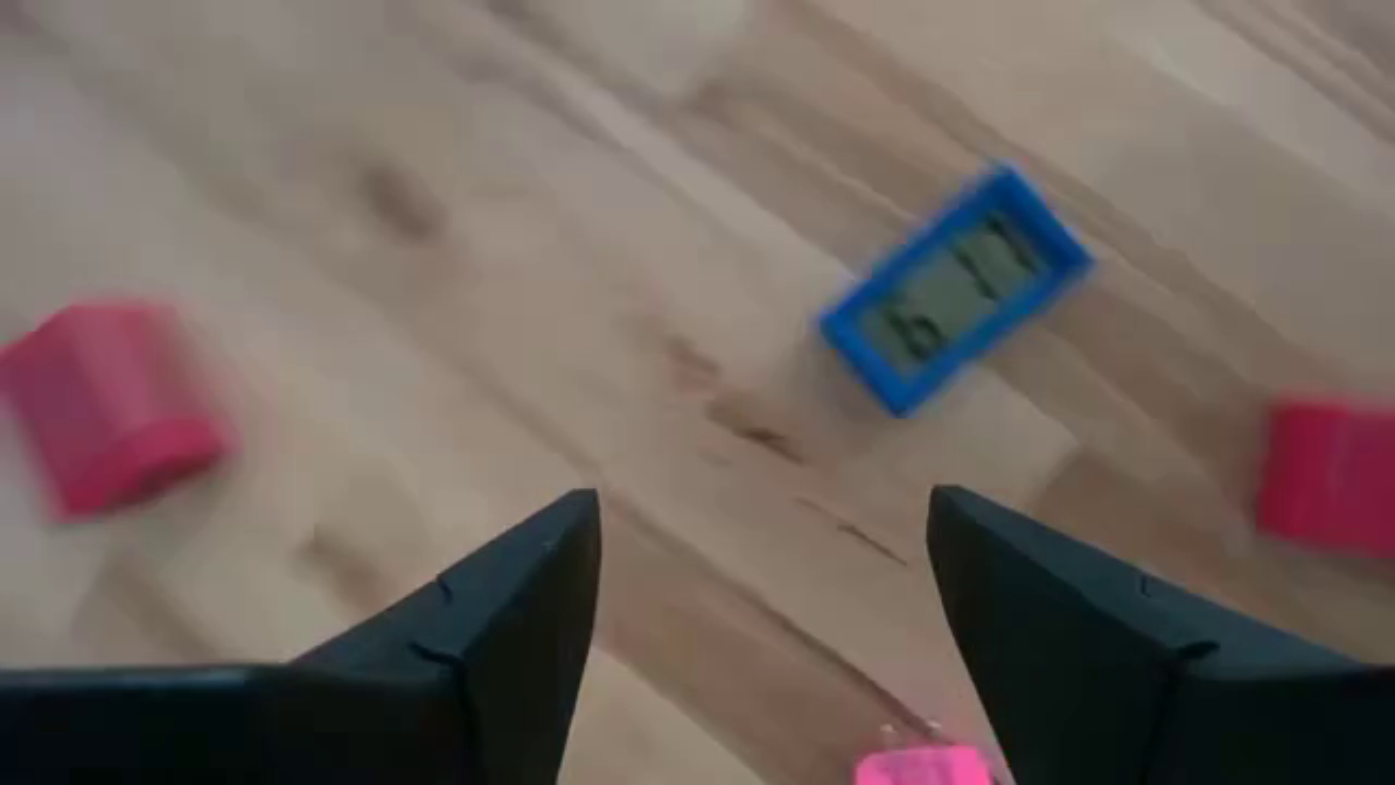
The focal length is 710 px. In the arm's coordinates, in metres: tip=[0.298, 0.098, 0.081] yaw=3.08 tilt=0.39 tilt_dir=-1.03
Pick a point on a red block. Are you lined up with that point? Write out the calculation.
Red block: at (118, 424)
Spot straight below the gripper: (823, 445)
Gap right in the picture ≈ -0.205 m
Gap up in the picture ≈ 0.004 m
Picture right, in the arm's axes = (cos(yaw), sin(yaw)) = (cos(3.08), sin(3.08)) = (-0.998, 0.062)
Picture up, in the arm's axes = (-sin(yaw), cos(yaw)) = (-0.062, -0.998)
Move = gap right × picture right + gap up × picture up = -0.205 × (-0.998, 0.062) + 0.004 × (-0.062, -0.998) = (0.204, -0.017) m
Goal = tip + move = (0.298, 0.098) + (0.204, -0.017) = (0.502, 0.081) m
Length of the move = √(0.204² + (-0.017)²) = 0.205 m
Lined up (within 0.02 m)? 0.205 ≥ 0.02, so no
